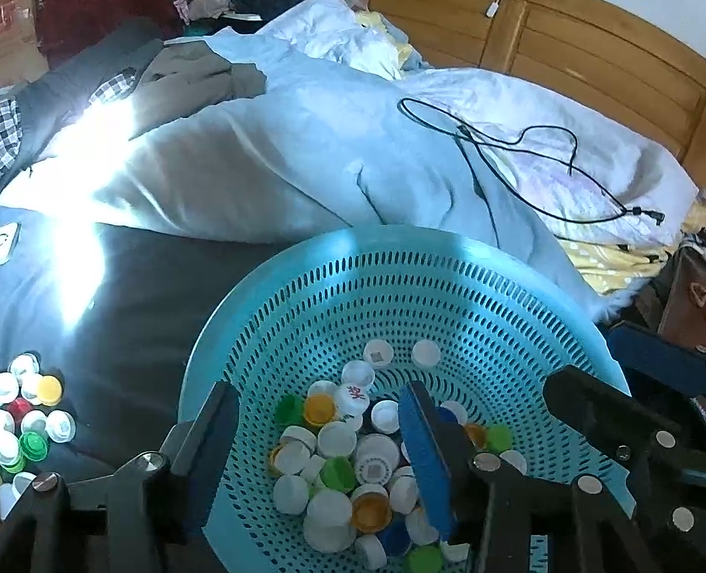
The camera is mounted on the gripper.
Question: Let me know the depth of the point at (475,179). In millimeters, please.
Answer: 504

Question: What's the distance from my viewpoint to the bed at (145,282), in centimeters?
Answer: 41.1

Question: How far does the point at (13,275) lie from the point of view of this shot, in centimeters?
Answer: 36.4

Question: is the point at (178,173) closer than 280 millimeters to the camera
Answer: No.

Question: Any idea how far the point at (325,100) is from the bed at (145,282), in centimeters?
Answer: 43.3

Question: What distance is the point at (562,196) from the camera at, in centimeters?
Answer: 50.5

